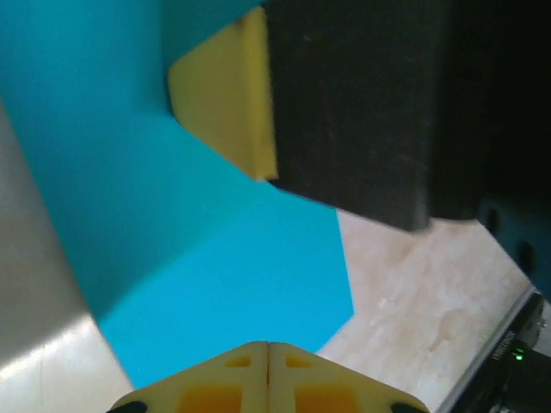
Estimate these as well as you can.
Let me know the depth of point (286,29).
70 mm
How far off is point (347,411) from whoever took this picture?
70 mm
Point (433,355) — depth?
268 mm
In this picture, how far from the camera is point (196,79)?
89 mm
